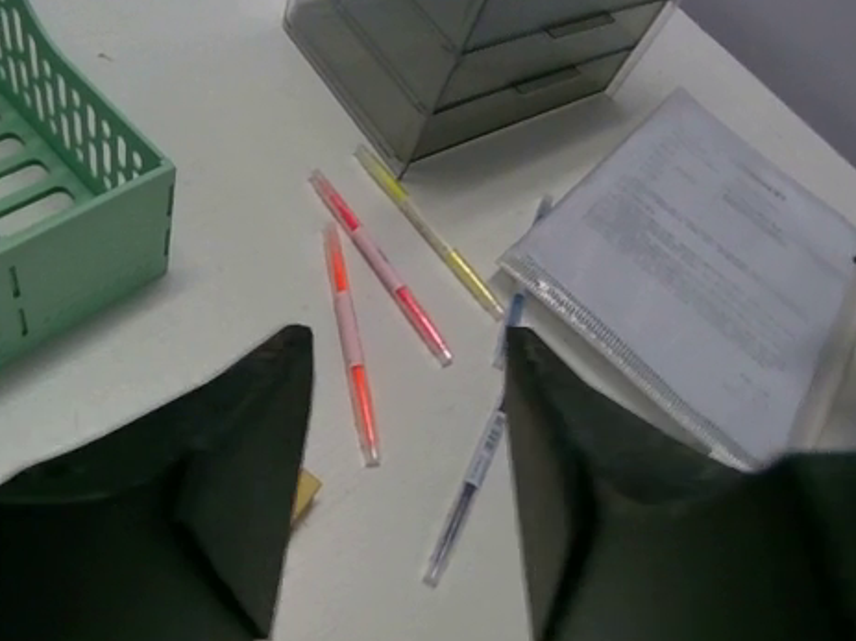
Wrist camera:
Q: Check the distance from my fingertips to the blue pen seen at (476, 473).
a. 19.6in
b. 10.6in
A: b.
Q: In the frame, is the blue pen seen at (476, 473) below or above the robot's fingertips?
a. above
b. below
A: b.
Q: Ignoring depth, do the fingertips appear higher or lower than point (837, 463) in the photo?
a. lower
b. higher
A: b.
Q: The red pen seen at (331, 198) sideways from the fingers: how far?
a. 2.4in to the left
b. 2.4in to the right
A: a.
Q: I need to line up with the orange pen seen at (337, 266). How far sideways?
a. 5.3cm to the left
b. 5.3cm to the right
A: a.
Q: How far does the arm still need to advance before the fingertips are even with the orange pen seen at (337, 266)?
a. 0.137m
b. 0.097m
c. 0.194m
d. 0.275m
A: c.
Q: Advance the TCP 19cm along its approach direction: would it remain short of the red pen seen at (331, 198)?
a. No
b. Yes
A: b.
